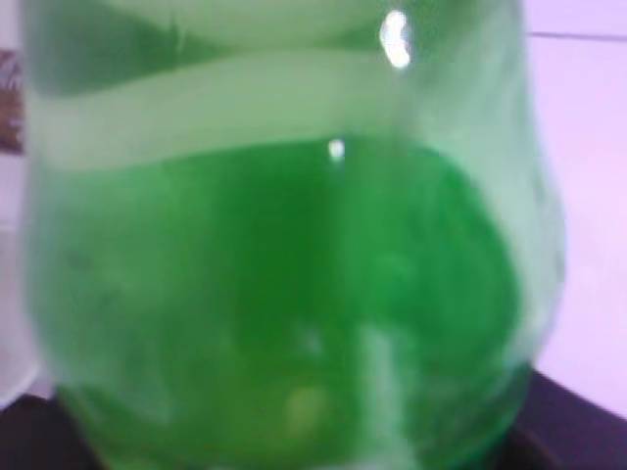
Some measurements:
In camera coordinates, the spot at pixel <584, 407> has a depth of 0.068 m.
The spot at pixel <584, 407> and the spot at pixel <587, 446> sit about 0.011 m from each other.
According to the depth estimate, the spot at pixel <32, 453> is 0.058 m from the camera.
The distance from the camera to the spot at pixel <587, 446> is 0.057 m.
